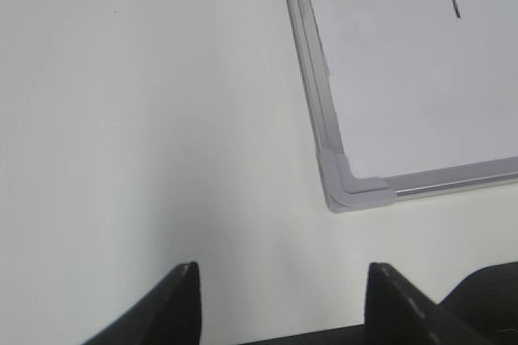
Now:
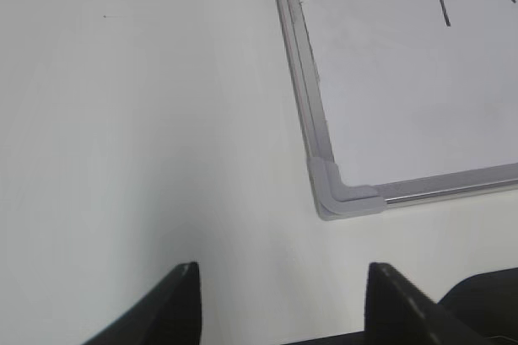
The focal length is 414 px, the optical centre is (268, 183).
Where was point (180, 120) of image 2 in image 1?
[189, 112]
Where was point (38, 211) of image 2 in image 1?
[49, 202]
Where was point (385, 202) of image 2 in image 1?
[396, 194]
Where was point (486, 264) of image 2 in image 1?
[498, 257]
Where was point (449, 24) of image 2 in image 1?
[460, 18]
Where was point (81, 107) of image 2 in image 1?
[92, 100]
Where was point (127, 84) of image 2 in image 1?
[137, 77]
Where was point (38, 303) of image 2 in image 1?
[48, 293]
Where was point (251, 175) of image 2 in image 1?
[260, 167]
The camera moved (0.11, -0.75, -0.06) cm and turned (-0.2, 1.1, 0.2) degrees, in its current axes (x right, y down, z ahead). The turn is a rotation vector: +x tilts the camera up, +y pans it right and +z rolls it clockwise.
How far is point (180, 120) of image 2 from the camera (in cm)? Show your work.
In image 1: (189, 112)
Lens distortion: small
Corrected for the turn = (189, 112) rotated by (0.2, -1.1, -0.2) degrees = (180, 111)
Disparity in y = 111 - 120 = -9 px, too small to triangulate
Depth ≈ 34.9 cm
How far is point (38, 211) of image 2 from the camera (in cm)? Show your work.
In image 1: (49, 202)
Lens distortion: small
Corrected for the turn = (49, 202) rotated by (0.2, -1.1, -0.2) degrees = (39, 202)
Disparity in y = 202 - 211 = -9 px, too small to triangulate
Depth ≈ 32.9 cm
